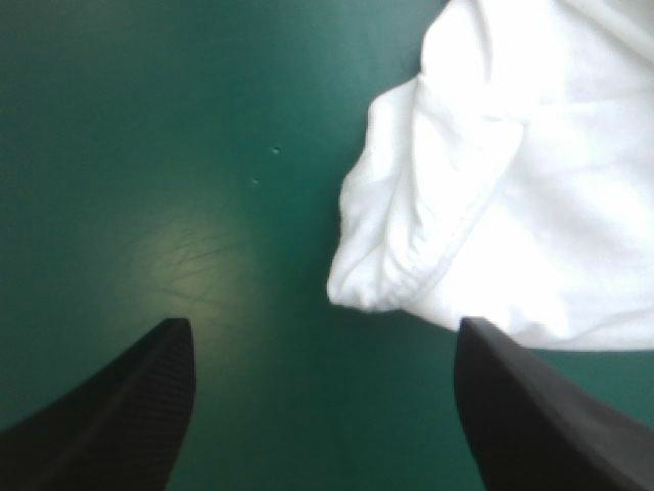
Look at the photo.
Please report the distance between the lens and the T-shirt at (491, 195).
About 170 millimetres
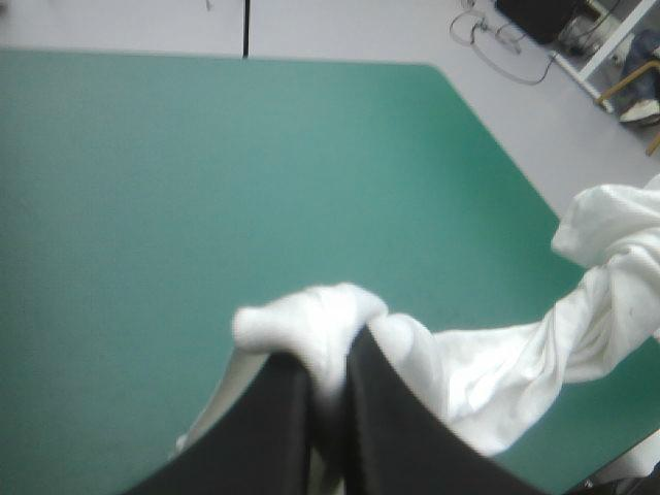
Please report the distance between the lens and the spot at (119, 370).
About 456 millimetres
